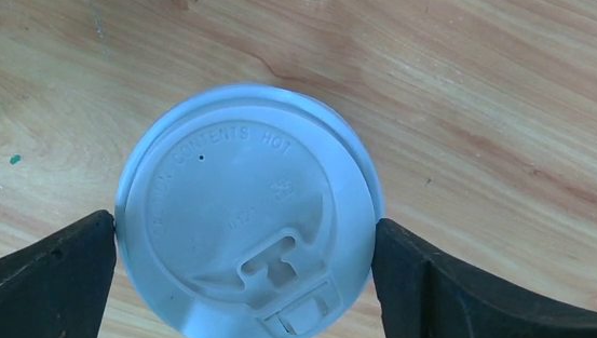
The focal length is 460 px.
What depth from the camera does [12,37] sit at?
21.9 centimetres

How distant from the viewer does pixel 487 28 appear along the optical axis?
245 mm

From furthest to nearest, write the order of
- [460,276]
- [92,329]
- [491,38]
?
[491,38] > [92,329] > [460,276]

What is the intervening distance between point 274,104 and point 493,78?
15.5 centimetres

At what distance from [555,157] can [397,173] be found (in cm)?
8.6

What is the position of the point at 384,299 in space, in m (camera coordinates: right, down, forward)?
(0.024, 0.037, 0.134)

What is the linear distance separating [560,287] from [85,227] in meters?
0.260

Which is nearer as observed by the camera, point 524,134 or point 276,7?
point 276,7

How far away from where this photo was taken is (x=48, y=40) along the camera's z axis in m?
0.221

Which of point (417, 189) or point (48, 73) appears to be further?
point (417, 189)

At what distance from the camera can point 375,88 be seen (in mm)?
244

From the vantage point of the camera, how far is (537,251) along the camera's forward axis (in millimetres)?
268

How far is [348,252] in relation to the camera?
0.466ft

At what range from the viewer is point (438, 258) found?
0.354 ft

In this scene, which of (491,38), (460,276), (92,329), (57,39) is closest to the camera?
(460,276)

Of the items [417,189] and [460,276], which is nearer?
[460,276]

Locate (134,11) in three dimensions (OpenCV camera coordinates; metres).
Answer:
(-0.082, -0.079, 0.224)

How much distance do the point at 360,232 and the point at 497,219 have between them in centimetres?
15.0

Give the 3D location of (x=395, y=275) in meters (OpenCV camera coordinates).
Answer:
(0.025, 0.028, 0.123)

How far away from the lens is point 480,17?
0.801ft

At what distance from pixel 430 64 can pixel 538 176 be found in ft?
0.283

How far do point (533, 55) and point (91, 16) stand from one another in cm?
22.8

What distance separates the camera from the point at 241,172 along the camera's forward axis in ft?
0.464
